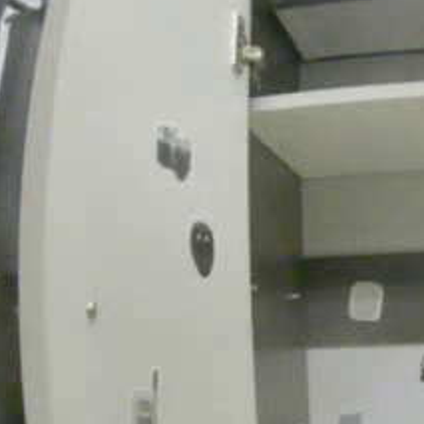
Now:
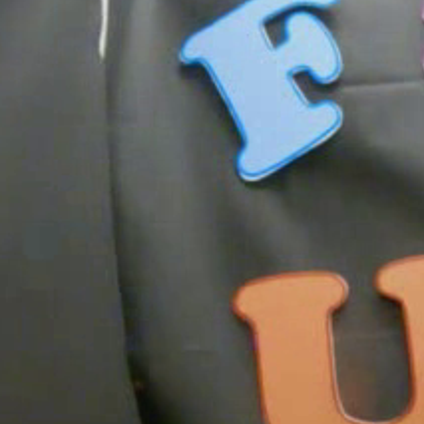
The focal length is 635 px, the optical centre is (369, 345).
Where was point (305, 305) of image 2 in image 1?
hidden
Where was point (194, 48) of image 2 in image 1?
hidden
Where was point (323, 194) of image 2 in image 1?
hidden
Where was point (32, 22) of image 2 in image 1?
out of view
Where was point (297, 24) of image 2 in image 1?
hidden
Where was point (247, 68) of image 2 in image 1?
hidden
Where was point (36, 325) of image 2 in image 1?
out of view
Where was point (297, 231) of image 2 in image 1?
hidden
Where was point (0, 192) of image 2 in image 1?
out of view
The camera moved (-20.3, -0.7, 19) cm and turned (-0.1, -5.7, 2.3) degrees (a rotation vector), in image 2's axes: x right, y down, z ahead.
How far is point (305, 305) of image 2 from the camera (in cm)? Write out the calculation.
Match in image 1: hidden, so can't triangulate
Depth by eye ≈ 82.9 cm
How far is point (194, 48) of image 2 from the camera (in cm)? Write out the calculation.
Match in image 1: hidden, so can't triangulate
Depth by eye ≈ 82.5 cm
